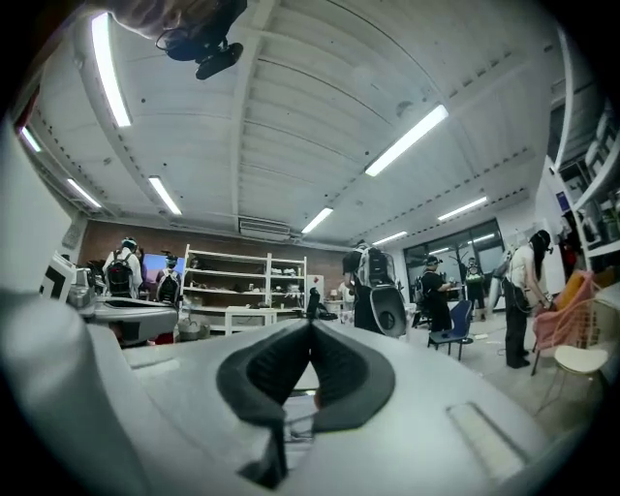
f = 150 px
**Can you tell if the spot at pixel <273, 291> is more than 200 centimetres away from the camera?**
yes

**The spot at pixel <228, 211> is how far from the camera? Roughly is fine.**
It's 313 centimetres away.

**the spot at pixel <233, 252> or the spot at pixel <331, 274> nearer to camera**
Pretty sure it's the spot at pixel <233, 252>.

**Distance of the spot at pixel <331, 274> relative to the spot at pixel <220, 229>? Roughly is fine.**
roughly 385 centimetres

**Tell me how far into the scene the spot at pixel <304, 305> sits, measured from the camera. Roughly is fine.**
I'd say 374 centimetres.

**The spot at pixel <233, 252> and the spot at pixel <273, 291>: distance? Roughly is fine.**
Estimated: 156 centimetres.

